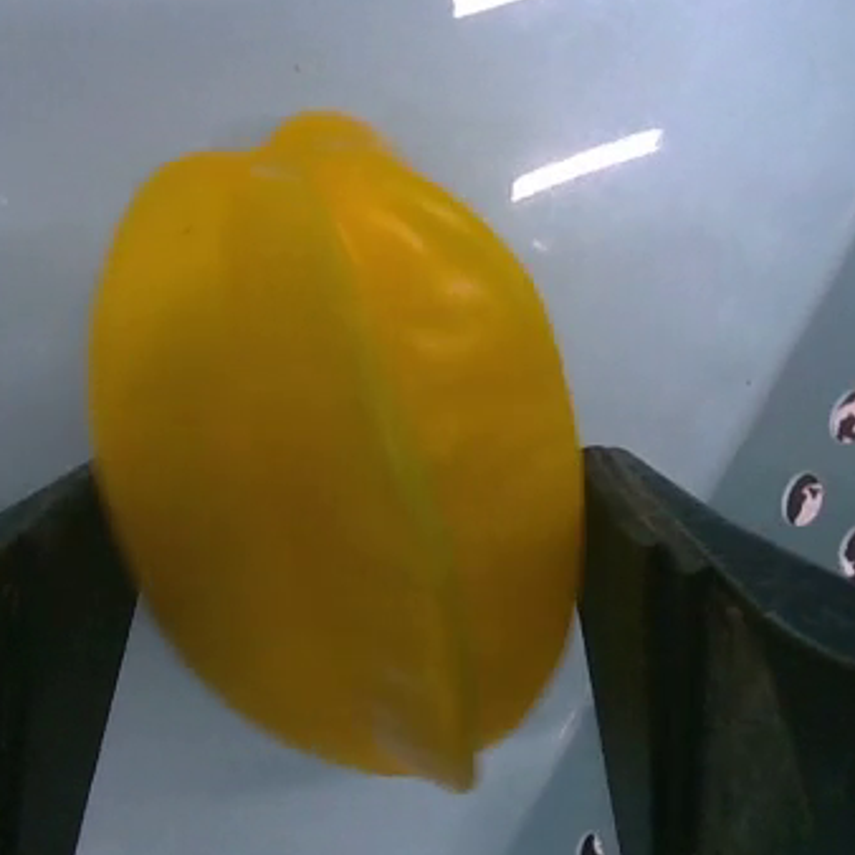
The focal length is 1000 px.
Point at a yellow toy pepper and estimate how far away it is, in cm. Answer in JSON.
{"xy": [337, 451], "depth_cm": 11.8}
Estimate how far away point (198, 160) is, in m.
0.126
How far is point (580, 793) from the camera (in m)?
0.184
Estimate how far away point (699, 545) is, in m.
0.101
